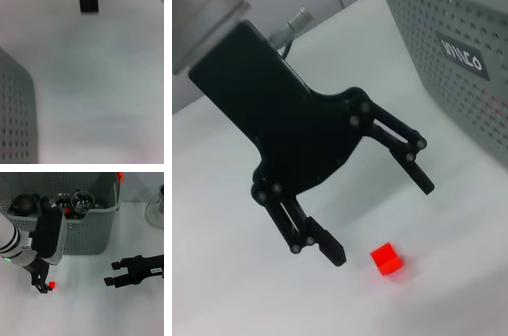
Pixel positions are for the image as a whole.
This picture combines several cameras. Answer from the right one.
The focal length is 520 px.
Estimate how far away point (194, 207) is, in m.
0.512
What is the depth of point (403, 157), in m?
0.328
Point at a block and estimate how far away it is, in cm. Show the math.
Position in the image: (386, 259)
Edge pixels: (380, 247), (395, 272)
Apparent size = sqrt((395 - 380)^2 + (272 - 247)^2) = 29 px
True size ≈ 1.9 cm
Distance = focal length * true size / apparent size = 520 * 1.9 / 29 = 34.1 cm
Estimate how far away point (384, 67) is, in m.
0.555
